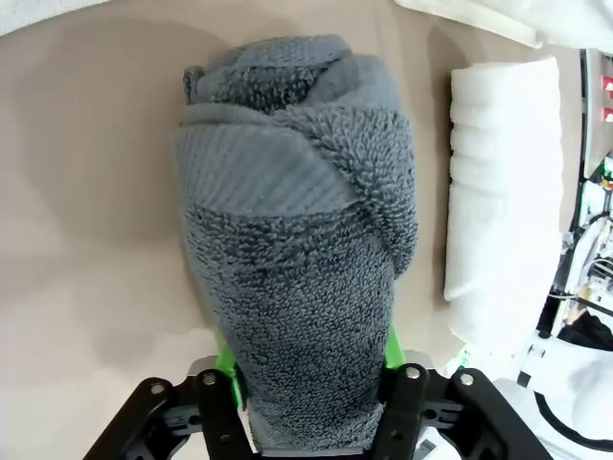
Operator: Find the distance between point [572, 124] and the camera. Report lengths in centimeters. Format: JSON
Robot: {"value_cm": 44.7}
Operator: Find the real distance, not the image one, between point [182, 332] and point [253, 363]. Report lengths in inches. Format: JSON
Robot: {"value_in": 2.3}
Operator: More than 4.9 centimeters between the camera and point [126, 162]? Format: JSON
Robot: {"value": true}
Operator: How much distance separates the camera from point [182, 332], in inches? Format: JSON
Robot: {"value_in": 5.7}
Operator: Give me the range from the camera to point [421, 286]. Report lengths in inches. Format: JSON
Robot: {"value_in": 9.8}
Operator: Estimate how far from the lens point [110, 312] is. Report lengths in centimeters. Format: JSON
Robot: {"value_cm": 12.4}
